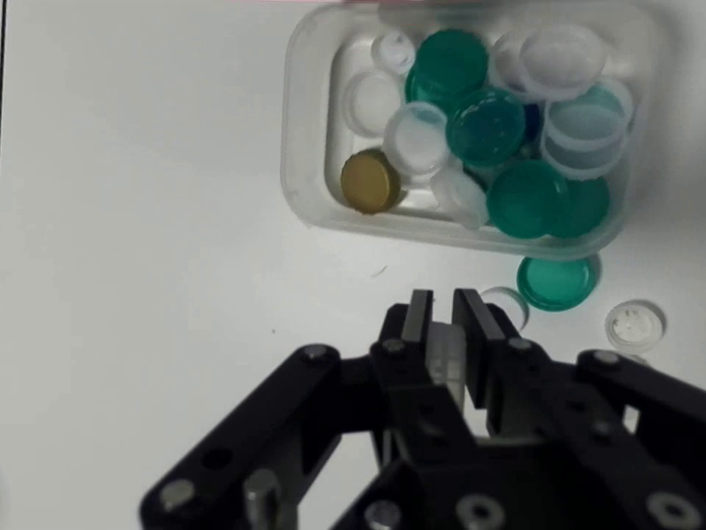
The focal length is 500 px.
Query: Please report the distance between the lens and the white ridged cap at pixel (448, 354). Measure in inches. Format: JSON
Result: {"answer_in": 5.9}
Query: How far from the camera would you say the translucent plastic box at pixel (306, 147) is? Measure in inches. Format: JSON
Result: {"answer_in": 13.1}
Query: The translucent plastic box at pixel (306, 147) to the white ridged cap at pixel (448, 354), how far? Measure in inches. Format: JSON
Result: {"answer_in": 8.6}
Query: How far away from the viewer does pixel (296, 35) sit? Measure in inches. Format: JSON
Result: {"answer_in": 11.1}
Query: Please tell me the depth of pixel (442, 467) as seen from the camera. Measure in inches. Format: JSON
Result: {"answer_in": 3.1}
